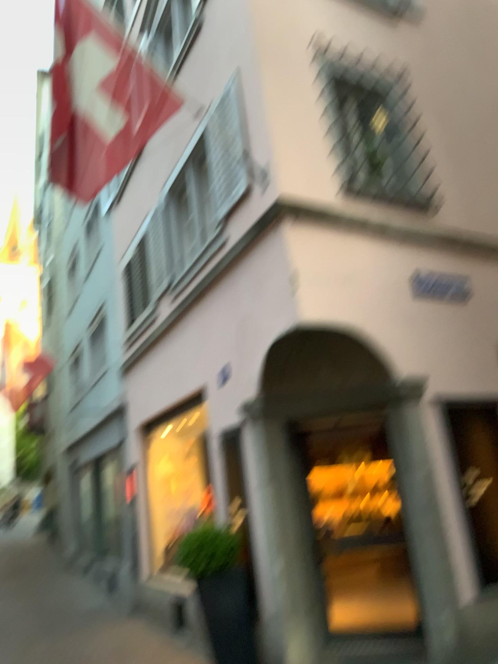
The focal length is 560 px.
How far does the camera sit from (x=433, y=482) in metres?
4.40

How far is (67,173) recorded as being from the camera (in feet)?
13.2

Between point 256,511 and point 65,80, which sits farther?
point 256,511

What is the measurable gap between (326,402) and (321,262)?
124 centimetres

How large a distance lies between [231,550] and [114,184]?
312 cm

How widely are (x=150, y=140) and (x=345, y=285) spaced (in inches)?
76.3

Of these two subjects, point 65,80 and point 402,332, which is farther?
point 402,332

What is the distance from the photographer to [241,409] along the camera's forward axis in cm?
491

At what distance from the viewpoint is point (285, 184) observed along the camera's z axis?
4.67m

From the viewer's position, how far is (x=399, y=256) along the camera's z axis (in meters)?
4.92

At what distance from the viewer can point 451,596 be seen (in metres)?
4.23

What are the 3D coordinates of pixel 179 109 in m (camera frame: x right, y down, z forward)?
(-0.58, -1.82, 4.70)

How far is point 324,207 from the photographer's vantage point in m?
4.74

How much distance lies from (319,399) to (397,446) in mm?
758

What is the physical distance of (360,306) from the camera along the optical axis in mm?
4602

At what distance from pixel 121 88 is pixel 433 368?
3.47 metres

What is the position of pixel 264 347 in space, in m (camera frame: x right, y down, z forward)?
(0.14, 0.19, 4.70)

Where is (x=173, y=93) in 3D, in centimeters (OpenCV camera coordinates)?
(-64, -200, 481)

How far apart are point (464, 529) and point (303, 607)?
145cm

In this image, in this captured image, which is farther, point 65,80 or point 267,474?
point 267,474

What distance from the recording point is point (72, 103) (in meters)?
4.13
